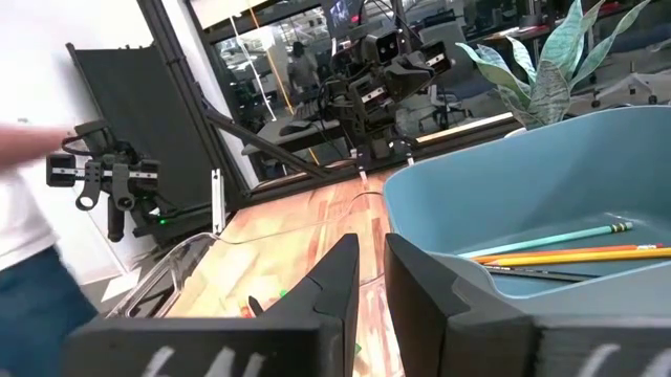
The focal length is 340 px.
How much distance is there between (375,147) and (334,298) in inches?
27.84

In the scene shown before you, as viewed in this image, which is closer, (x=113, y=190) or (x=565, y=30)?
(x=565, y=30)

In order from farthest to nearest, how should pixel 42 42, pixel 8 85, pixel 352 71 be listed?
pixel 42 42, pixel 8 85, pixel 352 71

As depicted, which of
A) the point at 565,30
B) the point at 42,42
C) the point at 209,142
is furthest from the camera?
the point at 42,42

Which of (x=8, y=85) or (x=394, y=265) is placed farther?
(x=8, y=85)

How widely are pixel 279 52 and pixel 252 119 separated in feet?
2.691

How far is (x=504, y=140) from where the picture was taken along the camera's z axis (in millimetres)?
364

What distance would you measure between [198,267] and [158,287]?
0.068m

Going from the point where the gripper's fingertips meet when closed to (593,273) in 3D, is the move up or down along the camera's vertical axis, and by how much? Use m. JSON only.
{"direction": "down", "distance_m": 0.060}

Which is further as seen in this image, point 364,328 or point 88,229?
point 88,229

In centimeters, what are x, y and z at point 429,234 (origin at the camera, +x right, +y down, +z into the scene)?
(9.8, 5.0, 38.5)

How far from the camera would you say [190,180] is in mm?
3218

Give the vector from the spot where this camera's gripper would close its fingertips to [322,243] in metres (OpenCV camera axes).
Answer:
(-0.041, 0.065, 0.420)

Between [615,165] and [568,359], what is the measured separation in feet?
1.381

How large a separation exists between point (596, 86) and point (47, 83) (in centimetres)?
522.4

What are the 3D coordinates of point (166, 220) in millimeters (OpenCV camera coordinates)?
(-432, 75, 830)

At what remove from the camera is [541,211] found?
0.383 m

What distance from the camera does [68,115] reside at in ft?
8.797

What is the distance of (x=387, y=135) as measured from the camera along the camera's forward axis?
76.3 centimetres

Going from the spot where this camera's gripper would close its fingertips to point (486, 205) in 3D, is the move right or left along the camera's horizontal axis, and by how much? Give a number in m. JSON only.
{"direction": "right", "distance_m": 0.153}

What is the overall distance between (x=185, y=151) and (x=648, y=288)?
3488 mm

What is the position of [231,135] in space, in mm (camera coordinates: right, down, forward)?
(-265, -129, 810)

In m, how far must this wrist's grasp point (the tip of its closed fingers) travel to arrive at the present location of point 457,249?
0.318

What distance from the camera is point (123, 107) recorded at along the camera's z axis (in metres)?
2.909

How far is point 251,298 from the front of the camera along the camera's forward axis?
0.414 metres

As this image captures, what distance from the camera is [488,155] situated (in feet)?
1.207

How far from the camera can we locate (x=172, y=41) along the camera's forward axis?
2.287ft
